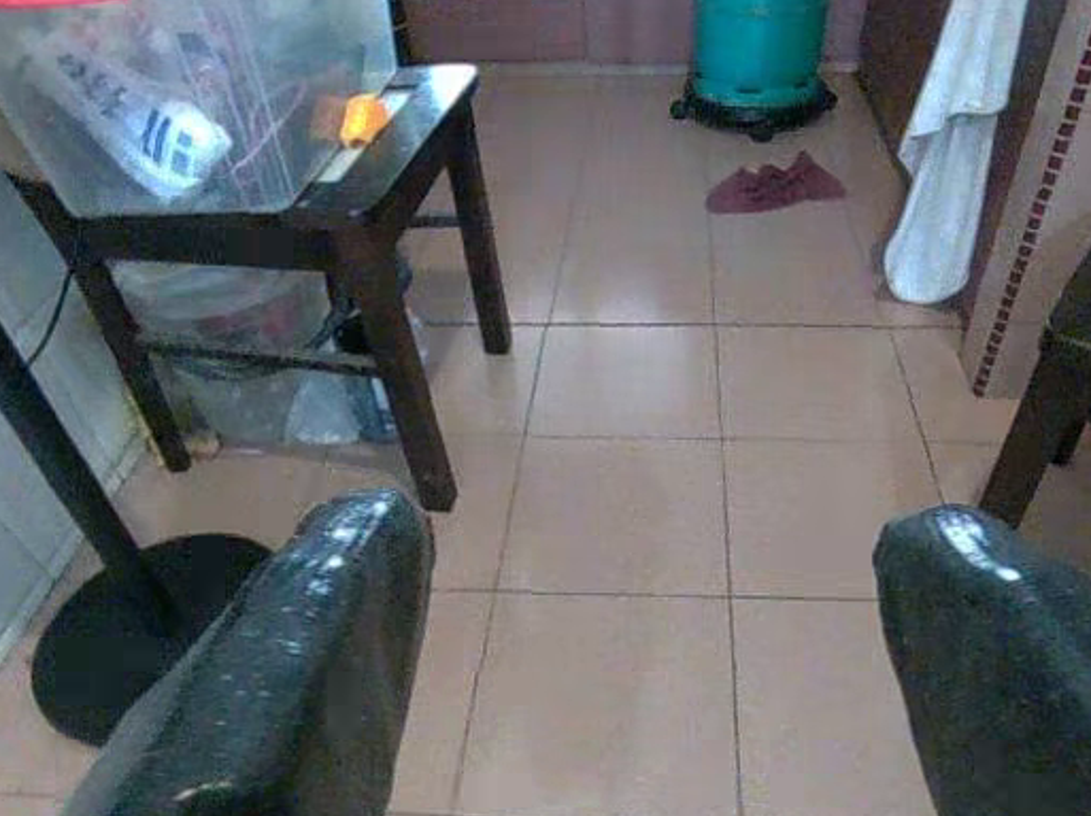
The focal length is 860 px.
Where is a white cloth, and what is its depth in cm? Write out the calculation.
Location: (947, 141)
Endpoints: (907, 133), (990, 152)
Apparent size = √((990 - 907)² + (152 - 133)²) = 85 px
True size ≈ 11.6 cm
Distance from the camera = focal length × true size / apparent size = 860 × 11.6 / 85 = 117.4 cm
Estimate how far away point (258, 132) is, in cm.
77.3
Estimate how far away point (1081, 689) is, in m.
0.06
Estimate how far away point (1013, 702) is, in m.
0.07
